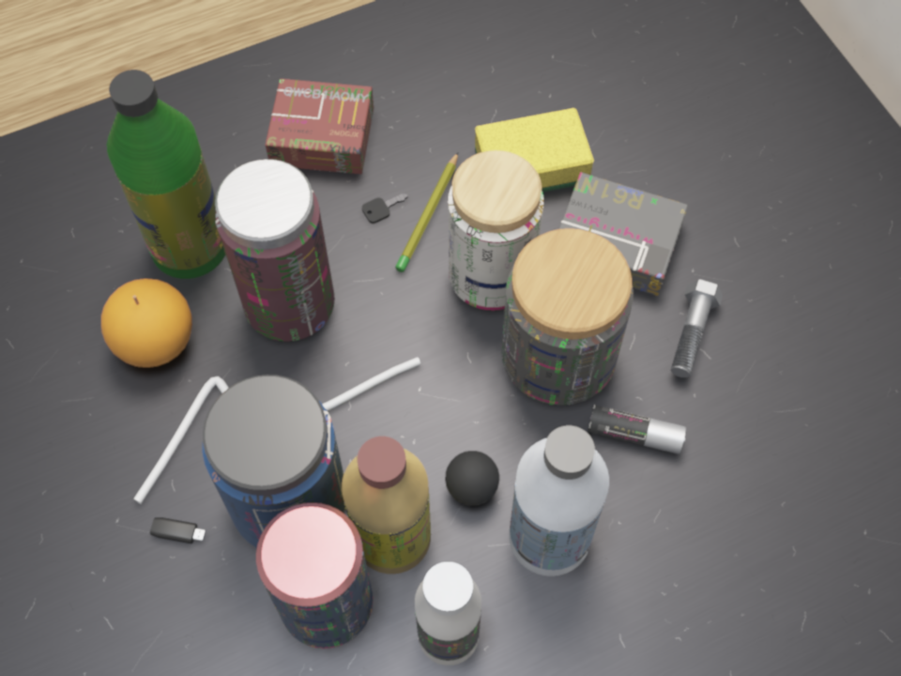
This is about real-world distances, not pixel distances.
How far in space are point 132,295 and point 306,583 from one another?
0.933ft

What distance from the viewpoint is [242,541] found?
0.883 meters

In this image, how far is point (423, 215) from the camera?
100.0 centimetres

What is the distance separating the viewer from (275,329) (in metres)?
0.933

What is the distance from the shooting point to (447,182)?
1018mm

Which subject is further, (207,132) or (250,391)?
(207,132)

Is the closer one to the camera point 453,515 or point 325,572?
point 325,572

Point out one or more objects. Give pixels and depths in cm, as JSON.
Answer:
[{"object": "ball", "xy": [472, 478], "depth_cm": 86.4}, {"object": "plug", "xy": [176, 530], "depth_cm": 87.8}]

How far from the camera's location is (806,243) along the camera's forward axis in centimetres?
99.7

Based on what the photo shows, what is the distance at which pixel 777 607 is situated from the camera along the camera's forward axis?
86.0 cm

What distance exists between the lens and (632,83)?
42.19 inches

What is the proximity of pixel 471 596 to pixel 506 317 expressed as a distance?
21.7 cm

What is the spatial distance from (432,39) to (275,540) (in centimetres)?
52.6

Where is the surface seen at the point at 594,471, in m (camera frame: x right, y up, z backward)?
(0.089, -0.083, -0.756)

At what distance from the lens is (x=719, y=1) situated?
1114mm

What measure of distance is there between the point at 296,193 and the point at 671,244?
12.15 inches

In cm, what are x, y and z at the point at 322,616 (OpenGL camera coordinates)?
(-8.1, -17.5, -76.7)

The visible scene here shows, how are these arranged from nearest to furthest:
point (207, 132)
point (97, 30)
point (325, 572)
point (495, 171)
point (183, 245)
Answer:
point (325, 572) < point (495, 171) < point (183, 245) < point (207, 132) < point (97, 30)
